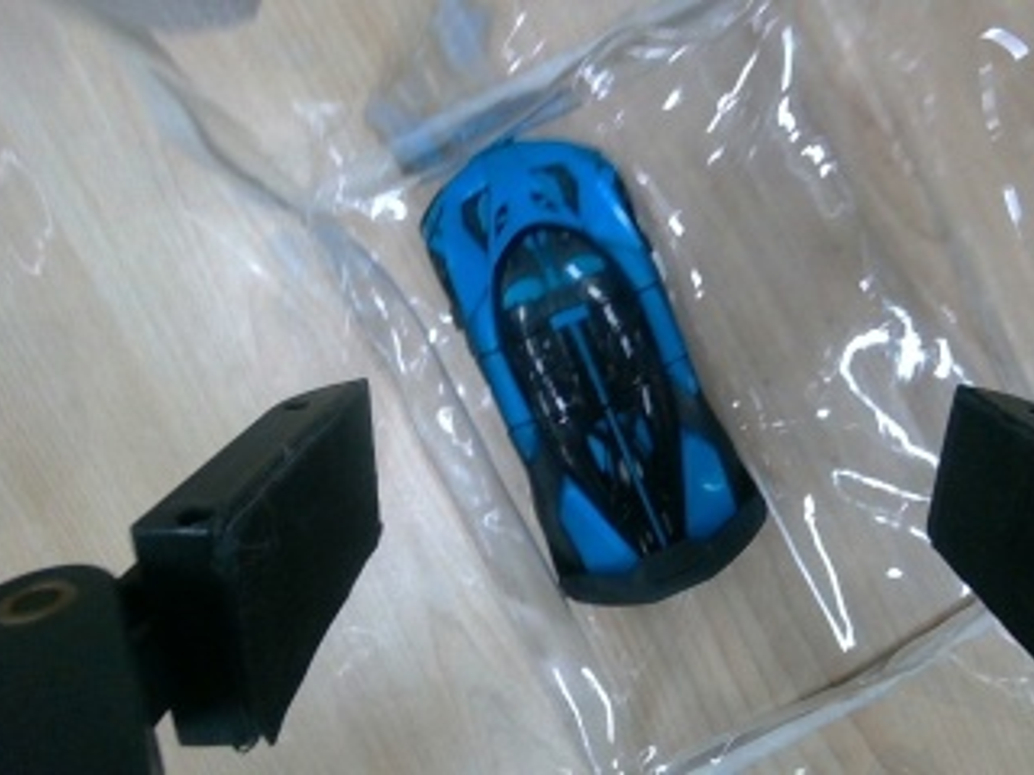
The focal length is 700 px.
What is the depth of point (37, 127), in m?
0.235
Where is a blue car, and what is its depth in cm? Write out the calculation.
Pixel: (647, 505)
Endpoints: (488, 152), (681, 589)
Apparent span = √((681 − 488)² + (589 − 152)²) = 478 px
True span ≈ 15.0 cm
Depth = focal length × true span / apparent span = 700 × 15.0 / 478 = 22.0 cm
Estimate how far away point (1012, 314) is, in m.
0.251
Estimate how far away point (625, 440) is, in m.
0.216
